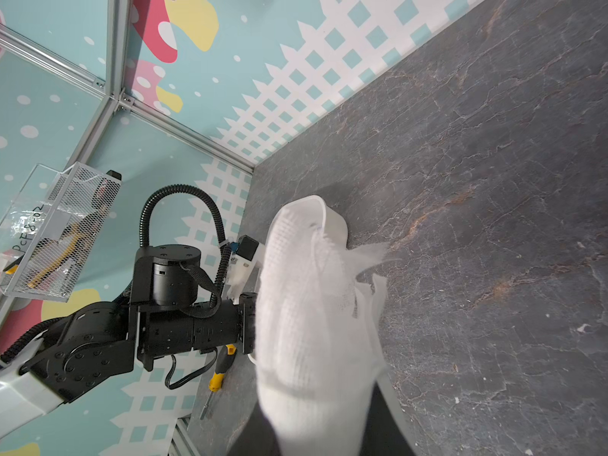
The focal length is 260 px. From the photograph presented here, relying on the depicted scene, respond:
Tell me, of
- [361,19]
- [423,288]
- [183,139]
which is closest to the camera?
[423,288]

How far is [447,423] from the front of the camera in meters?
0.233

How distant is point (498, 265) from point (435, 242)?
0.067m

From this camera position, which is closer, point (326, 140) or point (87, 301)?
point (326, 140)

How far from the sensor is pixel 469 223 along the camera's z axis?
0.881 feet

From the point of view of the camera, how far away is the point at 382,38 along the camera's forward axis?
0.459 meters

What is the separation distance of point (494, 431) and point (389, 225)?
0.725 ft

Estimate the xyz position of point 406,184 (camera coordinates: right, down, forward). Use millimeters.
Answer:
(145, -59, 352)

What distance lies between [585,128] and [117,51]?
803 mm

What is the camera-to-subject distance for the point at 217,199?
874 millimetres

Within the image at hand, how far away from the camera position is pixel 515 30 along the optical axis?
28.9cm

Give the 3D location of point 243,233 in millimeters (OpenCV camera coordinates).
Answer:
(-179, 12, 779)

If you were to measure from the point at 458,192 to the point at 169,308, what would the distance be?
14.52 inches

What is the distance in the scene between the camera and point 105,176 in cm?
57.2

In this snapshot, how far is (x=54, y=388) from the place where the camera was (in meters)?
0.280

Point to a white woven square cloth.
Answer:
(304, 315)

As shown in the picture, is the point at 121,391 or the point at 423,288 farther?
the point at 121,391

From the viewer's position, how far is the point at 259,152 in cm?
87.0
